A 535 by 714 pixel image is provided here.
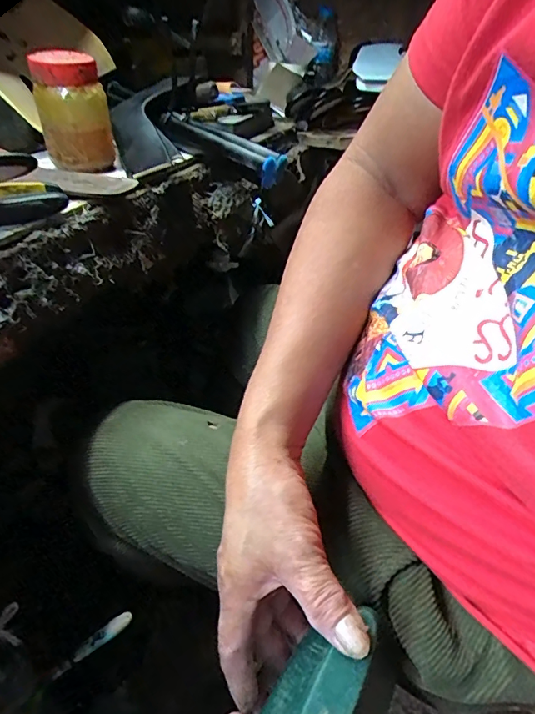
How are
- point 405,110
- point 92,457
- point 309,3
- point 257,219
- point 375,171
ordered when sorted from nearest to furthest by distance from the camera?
point 405,110, point 375,171, point 92,457, point 257,219, point 309,3

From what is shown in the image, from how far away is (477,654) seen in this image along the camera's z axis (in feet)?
0.99

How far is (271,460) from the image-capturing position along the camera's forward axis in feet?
0.97

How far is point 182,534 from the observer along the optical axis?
1.315ft

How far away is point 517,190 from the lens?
213 mm

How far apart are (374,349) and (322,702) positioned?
0.21 m

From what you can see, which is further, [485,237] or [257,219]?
[257,219]

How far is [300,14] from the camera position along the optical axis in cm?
101.3

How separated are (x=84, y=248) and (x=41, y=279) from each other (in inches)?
2.56

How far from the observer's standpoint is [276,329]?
0.34 meters

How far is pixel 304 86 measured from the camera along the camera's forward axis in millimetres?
1053

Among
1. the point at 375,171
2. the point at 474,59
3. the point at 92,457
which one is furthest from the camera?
the point at 92,457

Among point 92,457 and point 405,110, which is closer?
point 405,110

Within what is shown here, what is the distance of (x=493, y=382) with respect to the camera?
0.772 ft

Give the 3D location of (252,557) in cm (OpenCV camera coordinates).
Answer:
(-0.9, 11.8, 27.7)

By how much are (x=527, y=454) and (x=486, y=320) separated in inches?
3.35

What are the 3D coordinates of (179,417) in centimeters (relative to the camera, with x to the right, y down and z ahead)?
(-8.8, 6.1, 47.1)

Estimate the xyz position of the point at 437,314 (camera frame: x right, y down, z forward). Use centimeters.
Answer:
(10.2, -2.6, 28.2)

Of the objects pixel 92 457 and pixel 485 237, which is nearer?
pixel 485 237

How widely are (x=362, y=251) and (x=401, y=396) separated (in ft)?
0.37

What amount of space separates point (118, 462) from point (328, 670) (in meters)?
0.25

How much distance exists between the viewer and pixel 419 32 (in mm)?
299

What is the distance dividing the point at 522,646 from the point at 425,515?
101 mm
